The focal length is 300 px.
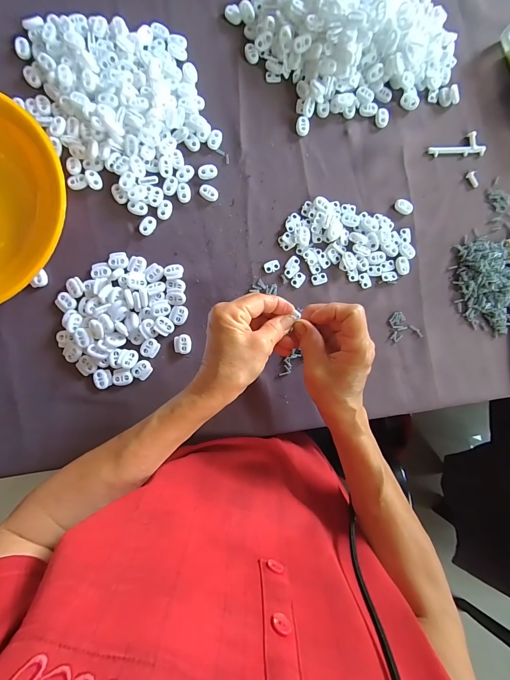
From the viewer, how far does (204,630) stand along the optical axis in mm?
168

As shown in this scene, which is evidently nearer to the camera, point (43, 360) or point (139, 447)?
point (139, 447)

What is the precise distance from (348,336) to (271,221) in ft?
0.605

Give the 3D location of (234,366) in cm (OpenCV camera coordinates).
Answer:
(-1.7, 2.2, 25.2)

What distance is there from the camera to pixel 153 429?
257 millimetres

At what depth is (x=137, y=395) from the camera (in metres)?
0.349

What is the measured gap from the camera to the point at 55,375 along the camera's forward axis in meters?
0.342

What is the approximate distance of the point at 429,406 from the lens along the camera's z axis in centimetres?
37.8

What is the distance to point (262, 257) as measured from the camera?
0.366m

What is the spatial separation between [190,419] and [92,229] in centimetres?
25.5

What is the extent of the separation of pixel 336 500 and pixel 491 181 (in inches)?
17.61

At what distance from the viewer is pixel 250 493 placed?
0.963ft

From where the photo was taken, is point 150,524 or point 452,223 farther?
point 452,223

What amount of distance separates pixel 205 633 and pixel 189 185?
397 mm

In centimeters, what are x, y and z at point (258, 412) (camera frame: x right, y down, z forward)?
(0.4, 8.6, 36.0)

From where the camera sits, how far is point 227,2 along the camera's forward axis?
37.2cm

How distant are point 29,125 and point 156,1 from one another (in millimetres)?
227

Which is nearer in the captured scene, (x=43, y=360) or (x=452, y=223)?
(x=43, y=360)

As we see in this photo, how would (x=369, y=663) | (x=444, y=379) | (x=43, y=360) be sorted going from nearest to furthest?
(x=369, y=663) → (x=43, y=360) → (x=444, y=379)

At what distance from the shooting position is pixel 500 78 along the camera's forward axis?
40.4 centimetres

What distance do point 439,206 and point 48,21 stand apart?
0.514 m

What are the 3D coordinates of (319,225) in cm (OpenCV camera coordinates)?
(7.8, -13.8, 36.9)

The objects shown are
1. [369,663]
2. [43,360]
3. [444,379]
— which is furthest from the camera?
[444,379]
